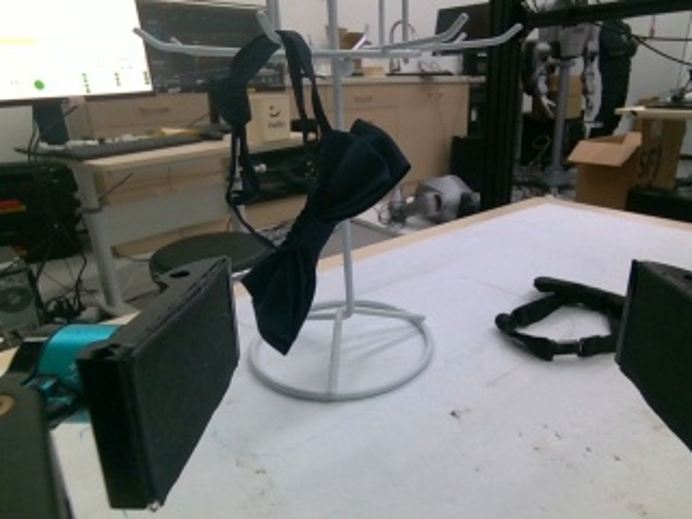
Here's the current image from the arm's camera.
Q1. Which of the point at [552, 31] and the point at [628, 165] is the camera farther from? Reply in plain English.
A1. I'd go with the point at [552, 31].

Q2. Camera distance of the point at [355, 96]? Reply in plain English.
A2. That's 2.85 meters.

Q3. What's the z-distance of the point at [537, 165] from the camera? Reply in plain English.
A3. Maybe 3.52 meters.

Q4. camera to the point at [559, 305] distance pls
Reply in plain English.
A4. Approximately 0.39 meters.

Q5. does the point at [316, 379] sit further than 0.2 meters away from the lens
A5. yes

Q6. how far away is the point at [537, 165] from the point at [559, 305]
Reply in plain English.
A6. About 3.48 meters, straight-line.

